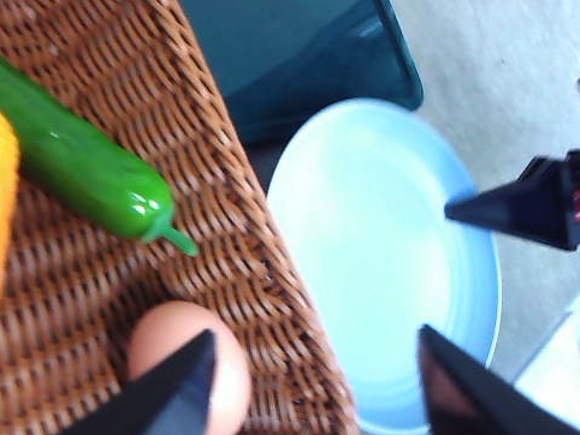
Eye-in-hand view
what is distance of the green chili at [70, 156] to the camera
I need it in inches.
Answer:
8.6
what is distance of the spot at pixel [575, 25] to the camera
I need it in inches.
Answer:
30.4
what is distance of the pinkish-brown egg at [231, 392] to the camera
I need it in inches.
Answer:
8.6
